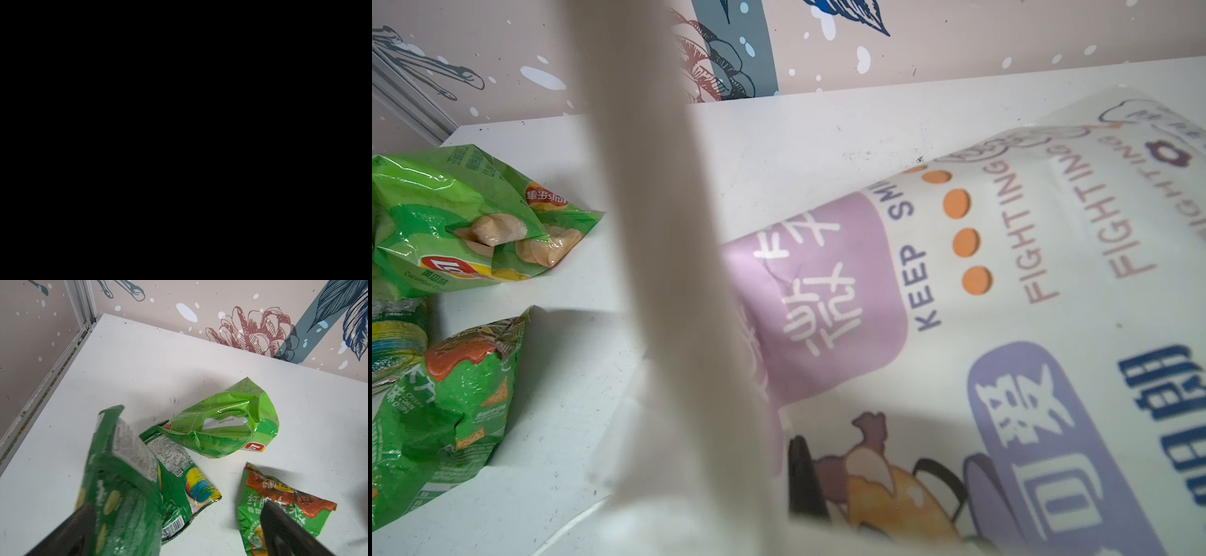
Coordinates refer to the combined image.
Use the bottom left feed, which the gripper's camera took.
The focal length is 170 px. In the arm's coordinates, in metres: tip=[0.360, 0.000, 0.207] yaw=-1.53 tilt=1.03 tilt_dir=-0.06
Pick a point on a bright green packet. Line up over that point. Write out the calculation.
Bright green packet: at (221, 424)
Spot straight below the gripper: (154, 520)
Gap right in the image ≈ 0.076 m
Gap up in the image ≈ 0.100 m
Image right, in the arm's axes = (cos(yaw), sin(yaw)) = (cos(-1.53), sin(-1.53)) = (0.041, -0.999)
Image up, in the arm's axes = (-sin(yaw), cos(yaw)) = (0.999, 0.041)
Move = gap right × image right + gap up × image up = 0.076 × (0.041, -0.999) + 0.100 × (0.999, 0.041) = (0.103, -0.072) m
Goal = tip + move = (0.360, 0.000) + (0.103, -0.072) = (0.463, -0.072) m
Distance to move = √(0.103² + (-0.072)²) = 0.126 m
Lined up to begin with (within 0.02 m)? 0.126 ≥ 0.02, so no
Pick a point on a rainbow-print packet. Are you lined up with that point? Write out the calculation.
Rainbow-print packet: at (180, 482)
Spot straight below the gripper: (154, 520)
Gap right in the image ≈ 0.033 m
Gap up in the image ≈ 0.044 m
Image right, in the arm's axes = (cos(yaw), sin(yaw)) = (cos(-1.53), sin(-1.53)) = (0.041, -0.999)
Image up, in the arm's axes = (-sin(yaw), cos(yaw)) = (0.999, 0.041)
Move = gap right × image right + gap up × image up = 0.033 × (0.041, -0.999) + 0.044 × (0.999, 0.041) = (0.045, -0.031) m
Goal = tip + move = (0.360, 0.000) + (0.045, -0.031) = (0.405, -0.031) m
Distance to move = √(0.045² + (-0.031)²) = 0.055 m
Lined up (within 0.02 m)? 0.055 ≥ 0.02, so no
